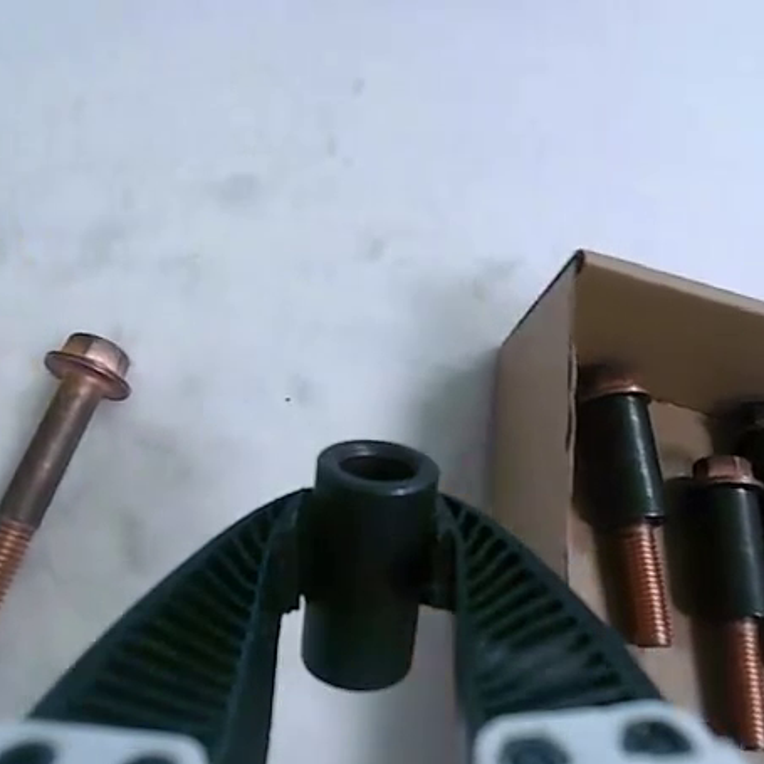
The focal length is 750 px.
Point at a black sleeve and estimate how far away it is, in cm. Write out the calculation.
Location: (366, 585)
Opposite edges: (375, 442), (375, 690)
Size in the image = 690 - 442 = 248 px
Physical size ≈ 4.2 cm
Distance from the camera = focal length · physical size / size in the image = 750 · 4.2 / 248 = 12.7 cm
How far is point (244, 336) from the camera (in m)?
0.208
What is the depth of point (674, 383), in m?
0.220
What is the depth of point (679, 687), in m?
0.197
